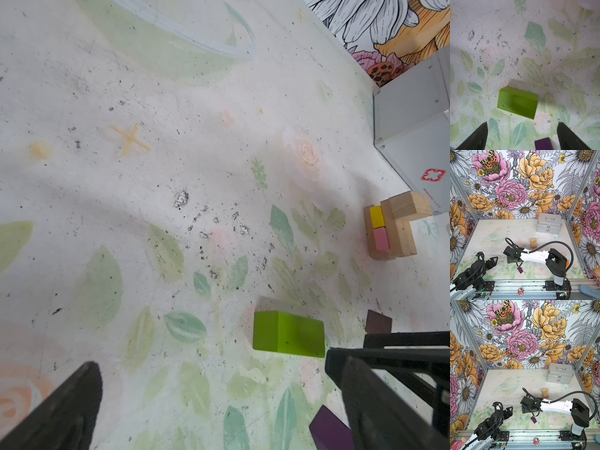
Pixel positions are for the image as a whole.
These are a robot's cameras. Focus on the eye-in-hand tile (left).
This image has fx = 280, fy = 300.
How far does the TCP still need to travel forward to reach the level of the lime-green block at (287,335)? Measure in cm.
9.9
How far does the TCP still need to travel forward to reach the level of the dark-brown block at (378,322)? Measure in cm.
19.5
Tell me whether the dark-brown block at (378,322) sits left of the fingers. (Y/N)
N.
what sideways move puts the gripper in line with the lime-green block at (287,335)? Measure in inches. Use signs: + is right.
+2.1
